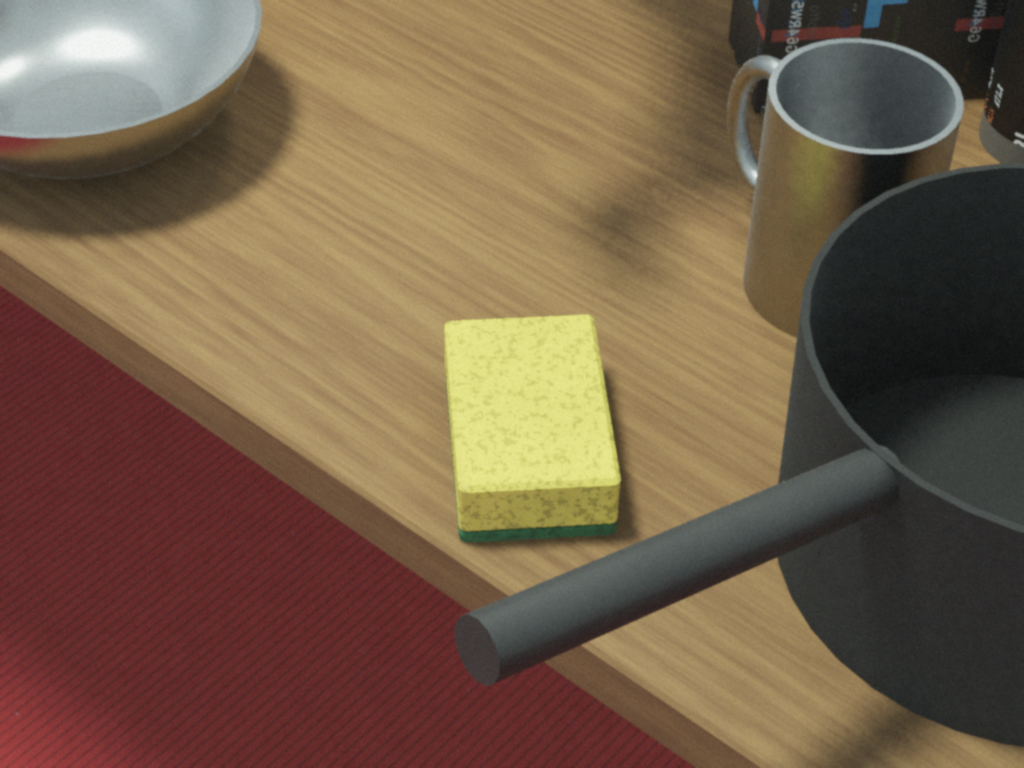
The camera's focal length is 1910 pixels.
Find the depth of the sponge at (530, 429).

Looks like 759 mm.

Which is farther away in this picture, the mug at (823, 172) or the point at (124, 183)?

The point at (124, 183), it's more distant.

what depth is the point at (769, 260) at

832 mm, roughly.

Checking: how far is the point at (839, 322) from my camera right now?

Depth: 761 mm.

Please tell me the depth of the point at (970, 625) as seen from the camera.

Somewhere near 657 mm.

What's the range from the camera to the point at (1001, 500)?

Approximately 774 mm.

